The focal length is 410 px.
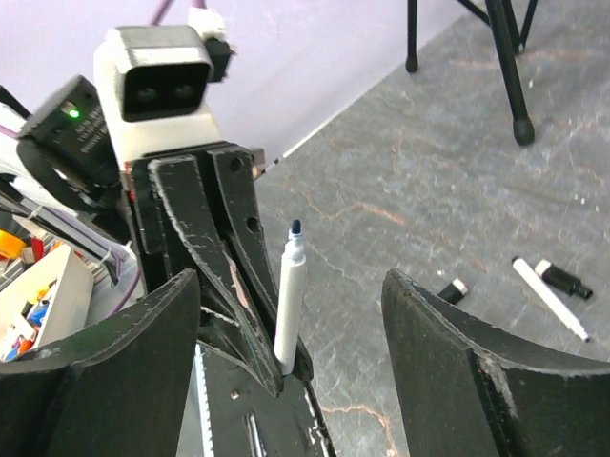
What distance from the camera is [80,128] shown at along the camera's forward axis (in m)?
0.246

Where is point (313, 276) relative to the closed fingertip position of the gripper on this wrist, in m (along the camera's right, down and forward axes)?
(0.014, 0.038, 0.328)

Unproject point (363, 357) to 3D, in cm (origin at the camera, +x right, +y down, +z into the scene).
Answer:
(5.3, 11.8, 37.6)

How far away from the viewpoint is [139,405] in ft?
0.284

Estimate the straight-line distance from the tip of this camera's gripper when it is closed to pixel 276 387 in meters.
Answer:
0.062

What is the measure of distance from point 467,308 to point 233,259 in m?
0.229

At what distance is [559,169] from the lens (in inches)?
14.94

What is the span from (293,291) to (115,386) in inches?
3.39

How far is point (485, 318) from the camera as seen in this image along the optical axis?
335 mm

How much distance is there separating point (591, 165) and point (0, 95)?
591 mm

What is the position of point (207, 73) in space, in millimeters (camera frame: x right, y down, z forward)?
(-47, -74, 195)

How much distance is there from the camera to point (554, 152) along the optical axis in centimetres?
39.4

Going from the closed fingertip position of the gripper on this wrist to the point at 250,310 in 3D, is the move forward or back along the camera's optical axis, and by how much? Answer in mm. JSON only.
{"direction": "forward", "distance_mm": 40}

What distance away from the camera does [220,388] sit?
0.443 metres

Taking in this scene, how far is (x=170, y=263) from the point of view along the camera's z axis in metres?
0.214

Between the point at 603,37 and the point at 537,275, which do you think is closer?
the point at 537,275

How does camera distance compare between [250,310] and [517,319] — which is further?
[517,319]

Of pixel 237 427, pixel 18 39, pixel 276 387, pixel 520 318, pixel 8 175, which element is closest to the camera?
pixel 276 387

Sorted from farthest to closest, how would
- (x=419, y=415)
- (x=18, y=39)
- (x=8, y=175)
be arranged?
(x=18, y=39), (x=8, y=175), (x=419, y=415)

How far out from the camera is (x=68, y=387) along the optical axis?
0.196 ft

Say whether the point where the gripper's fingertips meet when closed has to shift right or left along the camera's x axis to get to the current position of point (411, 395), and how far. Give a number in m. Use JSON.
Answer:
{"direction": "right", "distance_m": 0.033}

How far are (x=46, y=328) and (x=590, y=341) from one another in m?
0.676

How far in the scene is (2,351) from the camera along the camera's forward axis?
77.2 centimetres

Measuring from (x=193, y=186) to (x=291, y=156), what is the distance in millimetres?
483

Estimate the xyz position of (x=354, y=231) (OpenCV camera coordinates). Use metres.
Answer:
(0.057, 0.004, 0.483)

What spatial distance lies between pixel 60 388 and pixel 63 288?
2.415ft

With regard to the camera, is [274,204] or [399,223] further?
[274,204]
